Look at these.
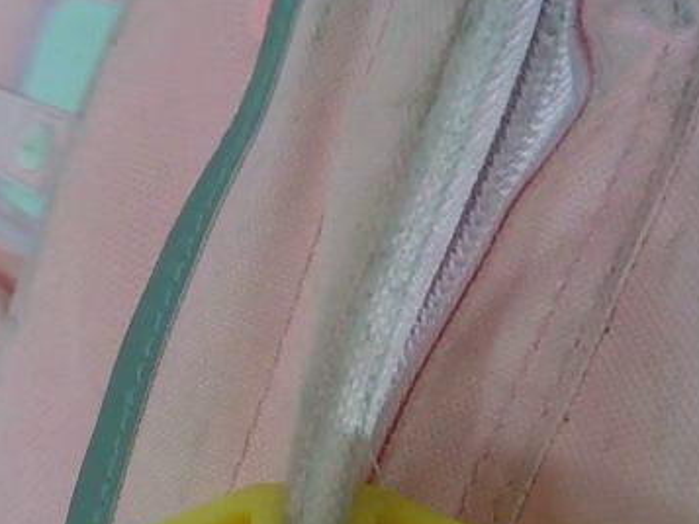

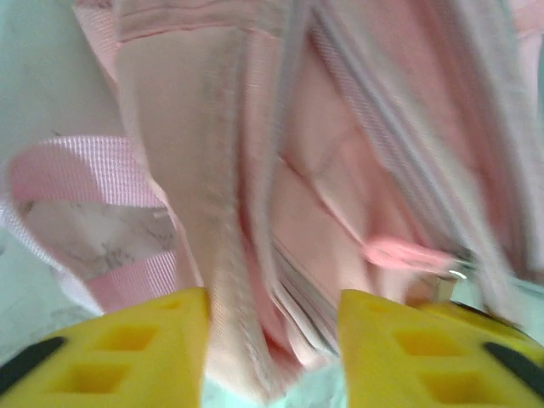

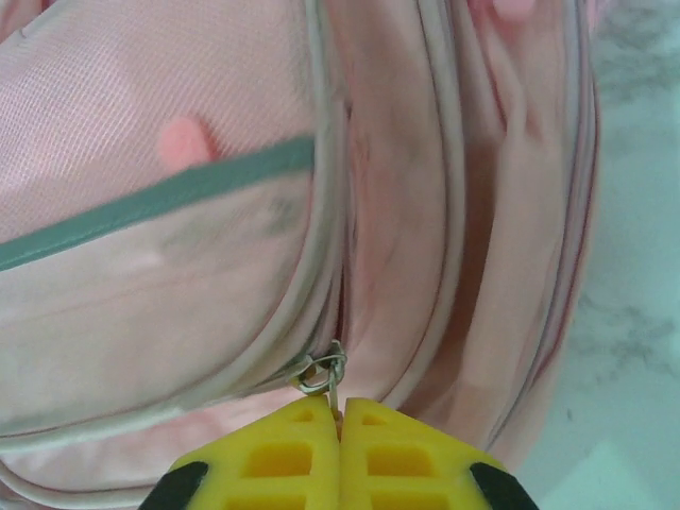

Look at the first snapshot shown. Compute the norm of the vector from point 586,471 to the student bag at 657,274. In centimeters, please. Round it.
3 cm

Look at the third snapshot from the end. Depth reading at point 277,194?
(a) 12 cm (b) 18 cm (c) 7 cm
a

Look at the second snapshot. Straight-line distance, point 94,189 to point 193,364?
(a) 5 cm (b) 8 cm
b

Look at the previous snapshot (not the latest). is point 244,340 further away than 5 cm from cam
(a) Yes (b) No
a

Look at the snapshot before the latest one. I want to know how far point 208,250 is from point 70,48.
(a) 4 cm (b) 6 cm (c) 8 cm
c

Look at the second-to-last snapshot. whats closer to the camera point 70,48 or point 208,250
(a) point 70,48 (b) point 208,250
b

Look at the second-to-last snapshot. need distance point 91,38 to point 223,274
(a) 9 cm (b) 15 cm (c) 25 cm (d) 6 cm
a

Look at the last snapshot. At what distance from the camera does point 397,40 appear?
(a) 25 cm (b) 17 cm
b

